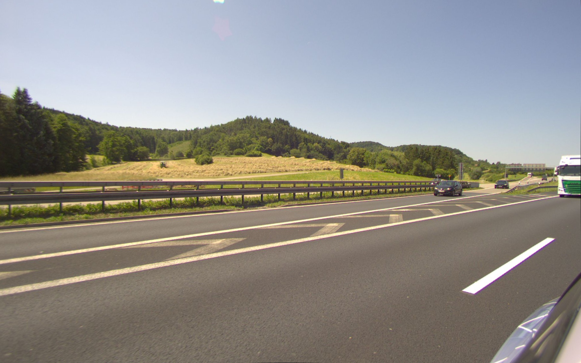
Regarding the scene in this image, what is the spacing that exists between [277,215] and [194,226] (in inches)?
145

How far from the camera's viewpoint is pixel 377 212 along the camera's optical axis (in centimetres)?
1320

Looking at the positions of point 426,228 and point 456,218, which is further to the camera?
point 456,218

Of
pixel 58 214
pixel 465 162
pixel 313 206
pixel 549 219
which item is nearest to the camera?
pixel 58 214

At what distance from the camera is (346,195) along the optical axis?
23.1 m

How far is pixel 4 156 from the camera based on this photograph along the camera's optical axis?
49904mm

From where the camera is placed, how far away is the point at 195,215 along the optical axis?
11661 millimetres

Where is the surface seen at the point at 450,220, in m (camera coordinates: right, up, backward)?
(5.96, -1.47, -10.94)

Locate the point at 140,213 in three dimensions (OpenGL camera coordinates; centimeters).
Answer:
(-560, -131, -1151)

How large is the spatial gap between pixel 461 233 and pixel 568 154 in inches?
1261

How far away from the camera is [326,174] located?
52057 millimetres

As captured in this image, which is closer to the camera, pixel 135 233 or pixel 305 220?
pixel 135 233

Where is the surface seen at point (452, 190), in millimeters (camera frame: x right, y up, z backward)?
(14909, -1082, -26971)

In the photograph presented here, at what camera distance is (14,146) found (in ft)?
172

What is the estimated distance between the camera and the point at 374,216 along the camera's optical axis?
11.9 m

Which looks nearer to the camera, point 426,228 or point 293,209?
point 426,228

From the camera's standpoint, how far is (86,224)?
9574mm

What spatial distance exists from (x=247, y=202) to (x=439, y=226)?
10.2m

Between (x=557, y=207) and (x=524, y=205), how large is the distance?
159cm

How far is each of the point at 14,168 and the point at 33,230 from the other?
60443 mm

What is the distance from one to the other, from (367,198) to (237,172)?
1461 inches

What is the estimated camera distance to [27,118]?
55910 mm

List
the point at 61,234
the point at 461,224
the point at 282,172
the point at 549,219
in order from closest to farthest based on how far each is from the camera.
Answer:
the point at 61,234 → the point at 461,224 → the point at 549,219 → the point at 282,172
